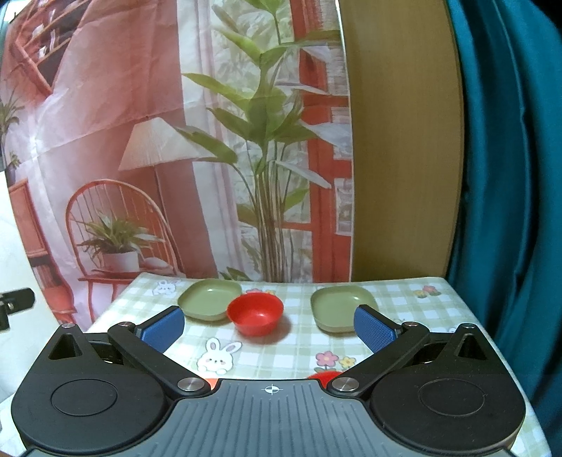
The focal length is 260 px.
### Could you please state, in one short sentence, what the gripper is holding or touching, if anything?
The gripper does not appear to be holding anything.

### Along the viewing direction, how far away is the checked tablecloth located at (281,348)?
It's about 0.492m away.

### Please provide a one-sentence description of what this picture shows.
A black and blue gripper is positioned before a table with a pale checked covering that bears red and green dishes, with a printed backdrop of an indoor scene, a brownish-yellow panel and a blue-green curtain behind it.

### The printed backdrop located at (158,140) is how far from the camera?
0.591m.

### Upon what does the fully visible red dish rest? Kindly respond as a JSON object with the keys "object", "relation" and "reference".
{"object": "red dish", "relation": "on", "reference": "checked tablecloth"}

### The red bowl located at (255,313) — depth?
It's about 0.571m away.

